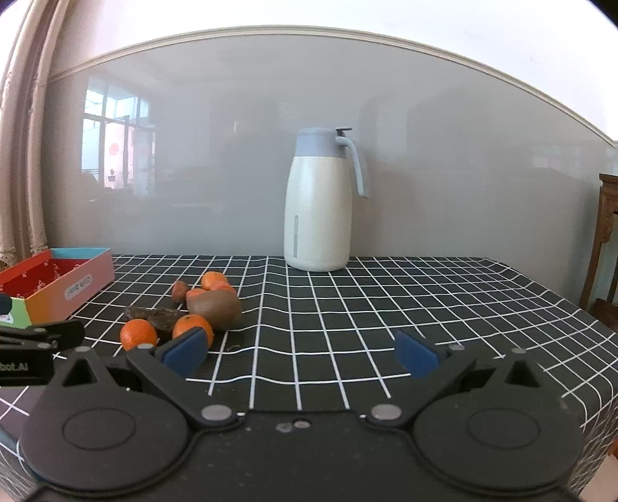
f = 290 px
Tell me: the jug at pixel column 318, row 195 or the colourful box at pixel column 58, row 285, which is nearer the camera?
The colourful box is closer to the camera.
